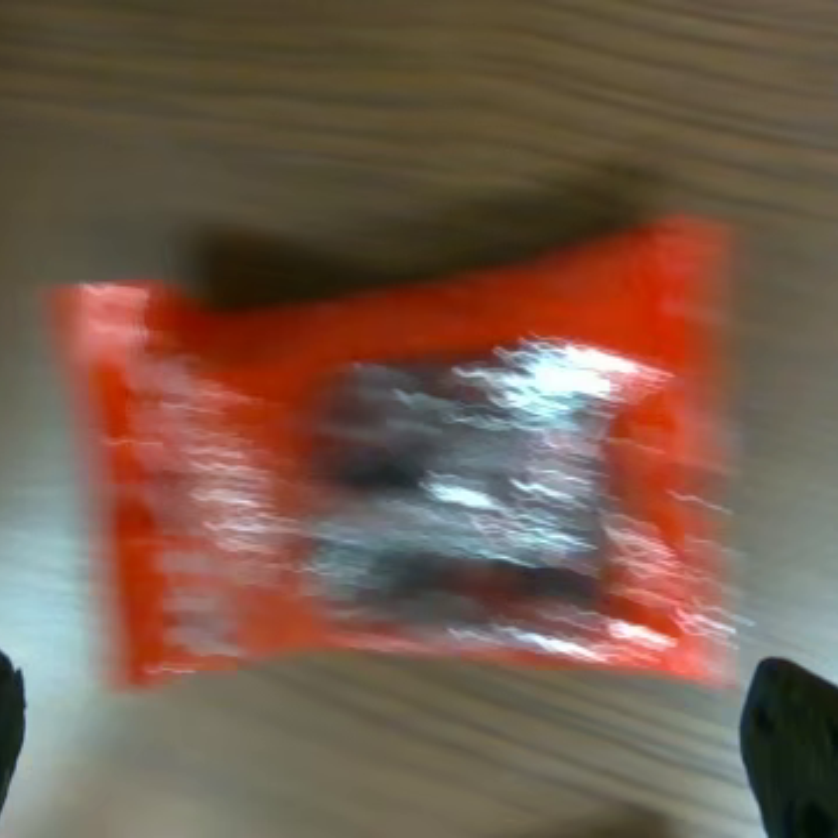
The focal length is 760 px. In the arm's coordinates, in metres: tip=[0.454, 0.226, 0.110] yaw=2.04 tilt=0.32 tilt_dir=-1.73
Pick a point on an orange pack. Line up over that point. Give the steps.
Orange pack: at (410, 464)
Going straight down, the gripper lands at: (479, 481)
Gap right in the picture ≈ -0.017 m
Gap up in the picture ≈ 0.003 m
Picture right, in the arm's axes = (cos(yaw), sin(yaw)) = (cos(2.04), sin(2.04)) = (-0.452, 0.892)
Picture up, in the arm's axes = (-sin(yaw), cos(yaw)) = (-0.892, -0.452)
Move = gap right × picture right + gap up × picture up = -0.017 × (-0.452, 0.892) + 0.003 × (-0.892, -0.452) = (0.005, -0.017) m
Goal = tip + move = (0.454, 0.226) + (0.005, -0.017) = (0.459, 0.209) m
Distance to move = √(0.005² + (-0.017)²) = 0.018 m
Lined up before moving (within 0.02 m)? 0.018 < 0.02, so yes
